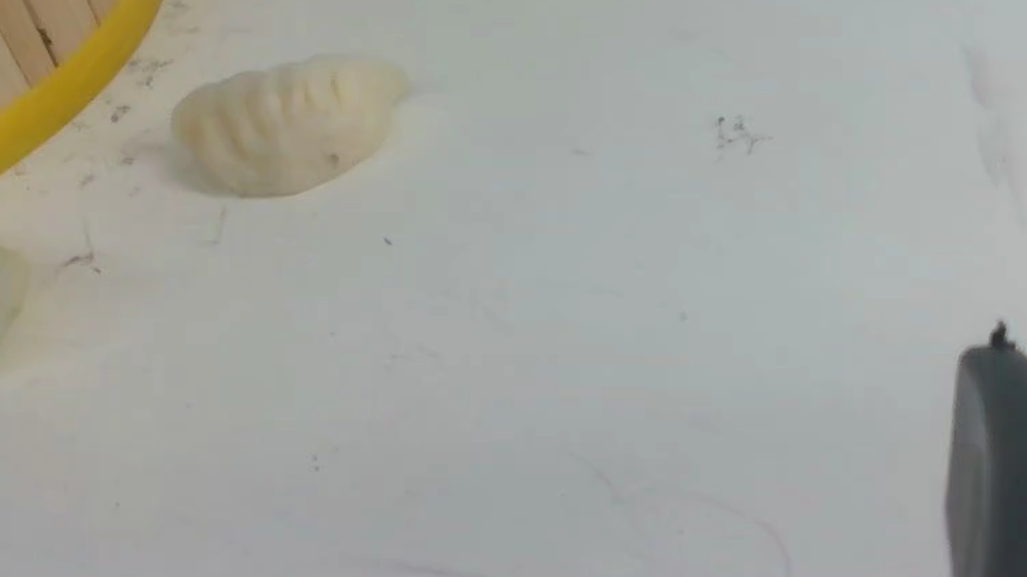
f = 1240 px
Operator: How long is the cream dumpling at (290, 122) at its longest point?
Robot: approx. 5.5 centimetres
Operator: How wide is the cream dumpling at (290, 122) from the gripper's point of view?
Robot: approx. 3.2 centimetres
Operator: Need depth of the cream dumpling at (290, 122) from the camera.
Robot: approx. 30.7 centimetres
